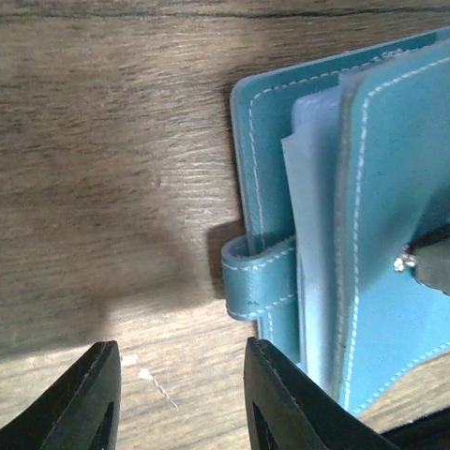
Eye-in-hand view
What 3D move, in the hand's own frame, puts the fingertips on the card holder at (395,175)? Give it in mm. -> 47 to the right, 48 up and 6 forward
